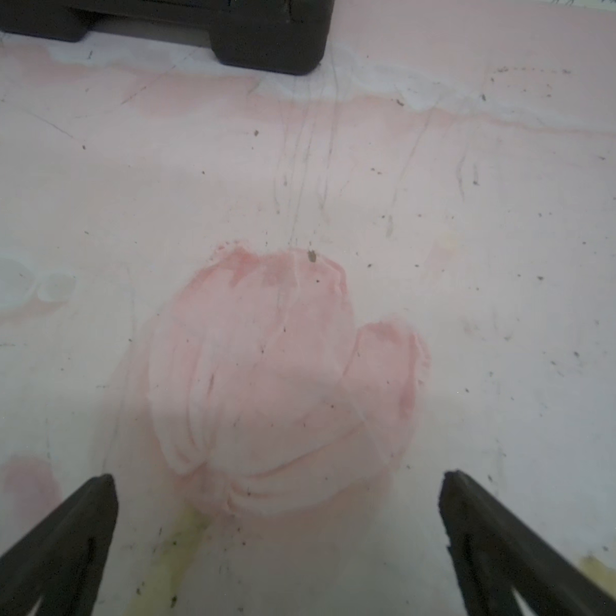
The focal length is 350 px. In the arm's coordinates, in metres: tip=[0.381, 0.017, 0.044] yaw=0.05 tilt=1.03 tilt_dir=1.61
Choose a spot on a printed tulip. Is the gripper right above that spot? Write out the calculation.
Printed tulip: at (272, 384)
Spot straight below the gripper: (277, 502)
Offset right in the image ≈ -0.002 m
Offset up in the image ≈ 0.038 m
Image right, in the arm's axes = (cos(yaw), sin(yaw)) = (cos(0.05), sin(0.05)) = (0.999, 0.050)
Image up, in the arm's axes = (-sin(yaw), cos(yaw)) = (-0.050, 0.999)
Move = offset right · image right + offset up · image up = -0.002 · (0.999, 0.050) + 0.038 · (-0.050, 0.999) = (-0.004, 0.038) m
Target = tip + move = (0.381, 0.017) + (-0.004, 0.038) = (0.377, 0.055) m
Distance to move = √((-0.004)² + 0.038²) = 0.038 m
Lined up (within 0.02 m)? 0.038 ≥ 0.02, so no
